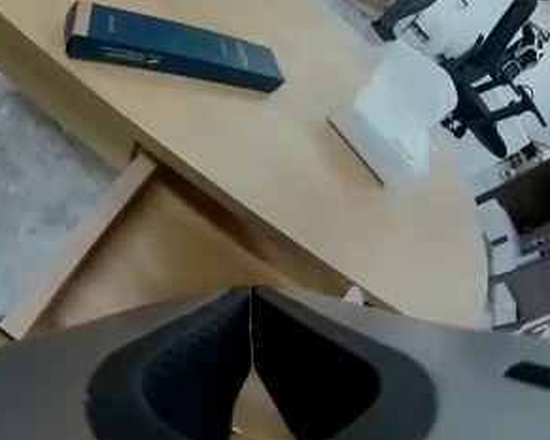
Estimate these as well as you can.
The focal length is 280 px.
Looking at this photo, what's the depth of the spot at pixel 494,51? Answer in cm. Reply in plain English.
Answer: Approximately 111.8 cm.
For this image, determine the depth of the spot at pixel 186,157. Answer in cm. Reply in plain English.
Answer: Its depth is about 16.7 cm.
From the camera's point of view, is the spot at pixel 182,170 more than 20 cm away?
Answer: no
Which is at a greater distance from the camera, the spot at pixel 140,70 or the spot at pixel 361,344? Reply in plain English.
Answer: The spot at pixel 140,70 is further.
